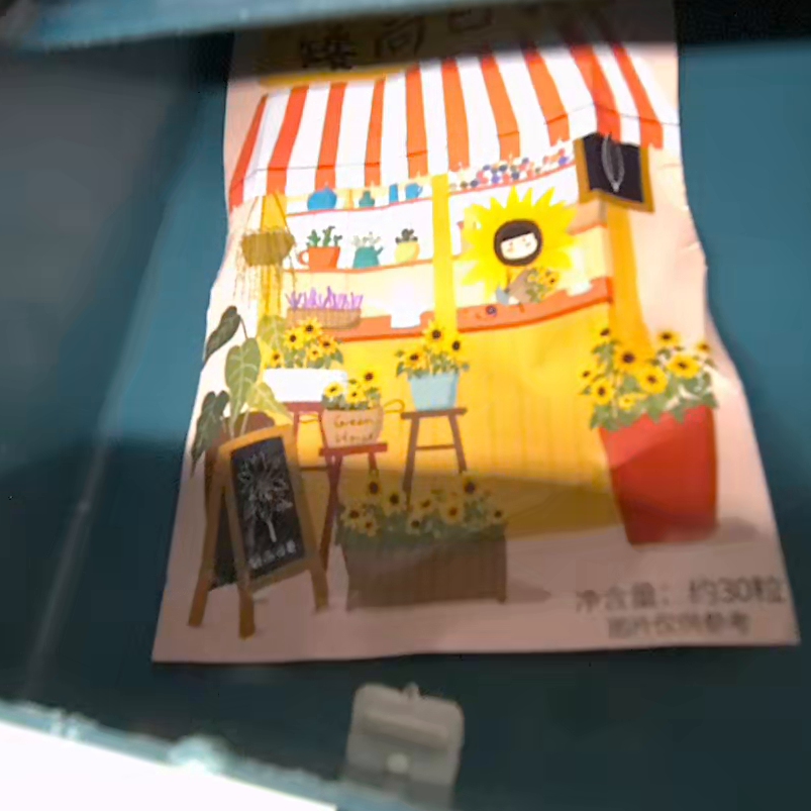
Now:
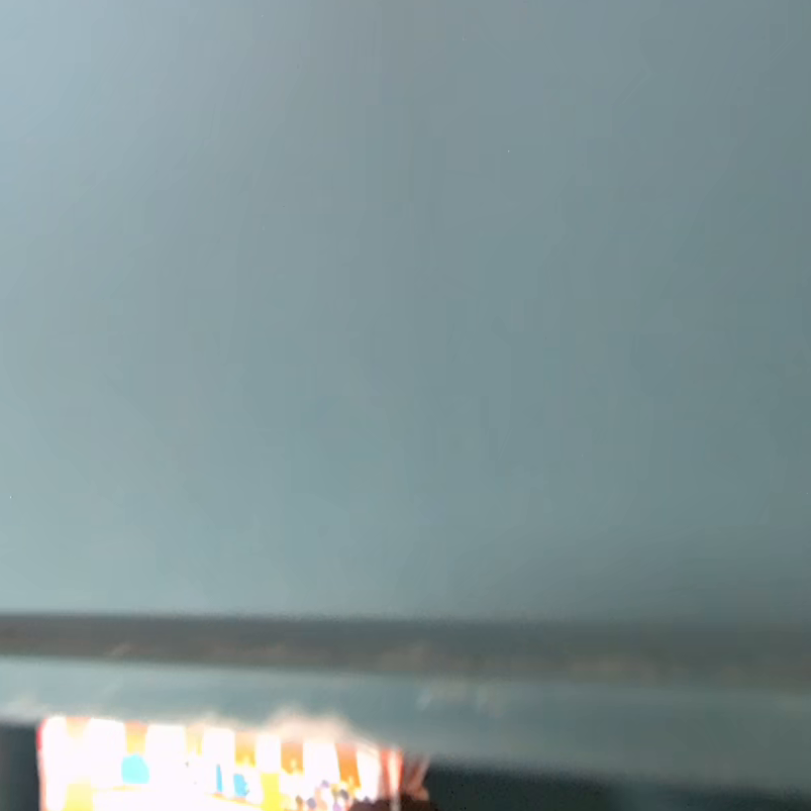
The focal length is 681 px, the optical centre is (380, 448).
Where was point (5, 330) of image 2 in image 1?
out of view
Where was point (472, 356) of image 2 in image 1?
out of view
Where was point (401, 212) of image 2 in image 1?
out of view
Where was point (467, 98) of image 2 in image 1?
out of view
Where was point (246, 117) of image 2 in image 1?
out of view
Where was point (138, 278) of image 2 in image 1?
out of view
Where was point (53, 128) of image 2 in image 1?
out of view
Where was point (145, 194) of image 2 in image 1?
out of view
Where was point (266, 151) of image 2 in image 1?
out of view
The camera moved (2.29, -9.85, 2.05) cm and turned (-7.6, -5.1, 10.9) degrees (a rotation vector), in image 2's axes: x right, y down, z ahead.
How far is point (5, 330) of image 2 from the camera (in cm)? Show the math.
Same point in image 1: out of view, so can't triangulate
Estimated depth ~ 8.1 cm
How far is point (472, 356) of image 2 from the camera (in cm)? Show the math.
Same point in image 1: out of view, so can't triangulate
Estimated depth ~ 6.2 cm
